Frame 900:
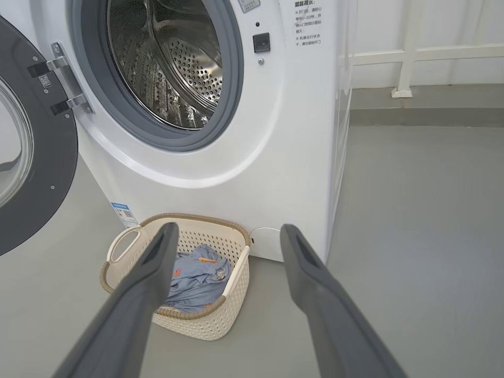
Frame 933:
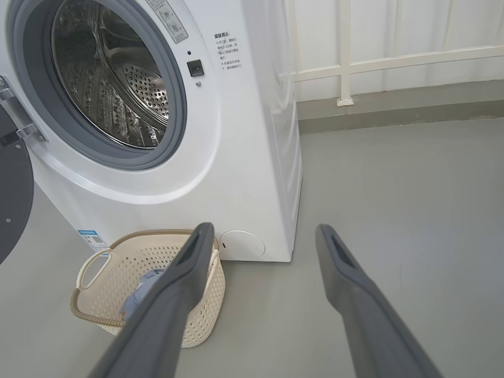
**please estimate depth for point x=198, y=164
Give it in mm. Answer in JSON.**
{"result_mm": 482}

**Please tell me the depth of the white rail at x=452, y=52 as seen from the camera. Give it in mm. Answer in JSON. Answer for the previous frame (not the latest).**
{"result_mm": 927}

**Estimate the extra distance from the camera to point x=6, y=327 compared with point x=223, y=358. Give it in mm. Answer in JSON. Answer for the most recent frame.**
{"result_mm": 162}

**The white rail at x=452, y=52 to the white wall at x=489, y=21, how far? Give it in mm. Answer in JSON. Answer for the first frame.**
{"result_mm": 124}

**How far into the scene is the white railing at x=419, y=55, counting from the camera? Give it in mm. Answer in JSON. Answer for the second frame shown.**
{"result_mm": 974}

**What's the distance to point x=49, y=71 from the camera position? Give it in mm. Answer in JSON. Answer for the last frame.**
{"result_mm": 477}

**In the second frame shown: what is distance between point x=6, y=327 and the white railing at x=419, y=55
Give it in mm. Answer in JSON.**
{"result_mm": 1554}

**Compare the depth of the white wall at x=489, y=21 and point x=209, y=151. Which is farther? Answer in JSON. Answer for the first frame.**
{"result": "white wall at x=489, y=21"}

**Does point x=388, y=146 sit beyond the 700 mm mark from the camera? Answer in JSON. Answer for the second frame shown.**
{"result": true}

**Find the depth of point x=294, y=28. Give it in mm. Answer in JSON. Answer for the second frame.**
{"result_mm": 1018}

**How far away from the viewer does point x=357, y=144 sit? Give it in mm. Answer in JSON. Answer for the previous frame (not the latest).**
{"result_mm": 955}

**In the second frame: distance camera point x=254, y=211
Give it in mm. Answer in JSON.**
{"result_mm": 503}

